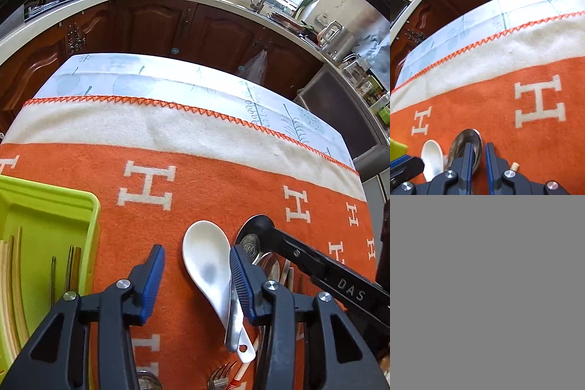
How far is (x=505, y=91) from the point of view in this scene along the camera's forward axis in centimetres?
14.2

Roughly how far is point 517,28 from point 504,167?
6.49 inches

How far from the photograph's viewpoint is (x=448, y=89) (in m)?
0.192

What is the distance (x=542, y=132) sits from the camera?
10.7cm

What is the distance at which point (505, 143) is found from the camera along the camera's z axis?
0.120 m

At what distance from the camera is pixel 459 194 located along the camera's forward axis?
63 millimetres

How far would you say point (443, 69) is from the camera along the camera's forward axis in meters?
0.221

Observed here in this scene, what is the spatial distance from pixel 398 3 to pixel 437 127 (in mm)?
947

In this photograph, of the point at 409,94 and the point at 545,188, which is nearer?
the point at 545,188

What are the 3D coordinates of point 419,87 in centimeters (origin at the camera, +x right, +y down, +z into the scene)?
(-12.7, -2.0, 24.4)

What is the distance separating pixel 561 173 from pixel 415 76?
305mm

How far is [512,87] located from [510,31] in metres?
0.087

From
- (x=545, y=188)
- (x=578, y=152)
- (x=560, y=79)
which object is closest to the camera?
(x=545, y=188)

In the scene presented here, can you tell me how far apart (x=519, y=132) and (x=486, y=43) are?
5.22 inches

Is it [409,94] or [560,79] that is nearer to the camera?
[560,79]

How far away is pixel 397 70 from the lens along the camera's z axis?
0.474 metres

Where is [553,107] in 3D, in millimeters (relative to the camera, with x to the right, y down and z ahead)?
(57, 7, 111)

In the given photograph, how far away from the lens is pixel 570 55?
0.119 m

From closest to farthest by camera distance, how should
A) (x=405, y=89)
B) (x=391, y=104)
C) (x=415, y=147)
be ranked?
1. (x=415, y=147)
2. (x=405, y=89)
3. (x=391, y=104)

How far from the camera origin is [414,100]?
0.777 feet

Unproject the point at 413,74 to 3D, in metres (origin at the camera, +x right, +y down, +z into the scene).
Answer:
(-0.172, -0.059, 0.296)

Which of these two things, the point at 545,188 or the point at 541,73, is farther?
the point at 541,73

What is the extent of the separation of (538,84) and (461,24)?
23.1cm
